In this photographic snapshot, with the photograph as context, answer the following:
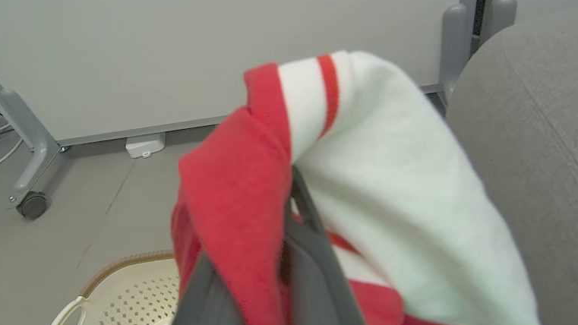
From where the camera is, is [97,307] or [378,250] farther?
[97,307]

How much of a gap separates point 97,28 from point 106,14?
0.038m

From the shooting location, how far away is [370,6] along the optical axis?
2.160ft

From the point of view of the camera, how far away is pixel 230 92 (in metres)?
0.794

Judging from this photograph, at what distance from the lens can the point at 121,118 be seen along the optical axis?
853 mm

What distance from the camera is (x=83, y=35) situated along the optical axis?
707mm

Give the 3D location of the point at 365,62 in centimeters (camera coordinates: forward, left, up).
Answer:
(8.0, -1.6, 2.1)

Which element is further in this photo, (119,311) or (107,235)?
(107,235)

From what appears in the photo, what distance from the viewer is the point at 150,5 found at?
0.663 m

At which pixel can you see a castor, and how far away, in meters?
(33, 204), 0.817 meters

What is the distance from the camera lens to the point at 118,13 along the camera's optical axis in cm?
67.4

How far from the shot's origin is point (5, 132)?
3.752ft

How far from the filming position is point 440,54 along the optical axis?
72.1 cm

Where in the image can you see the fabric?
(237, 204)

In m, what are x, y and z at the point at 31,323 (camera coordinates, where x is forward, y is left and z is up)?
(0.634, 0.460, -0.288)

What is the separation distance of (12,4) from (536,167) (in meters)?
0.864

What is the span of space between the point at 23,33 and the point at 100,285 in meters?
0.554

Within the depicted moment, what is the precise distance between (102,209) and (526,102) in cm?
80.3

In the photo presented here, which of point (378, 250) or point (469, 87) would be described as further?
point (469, 87)
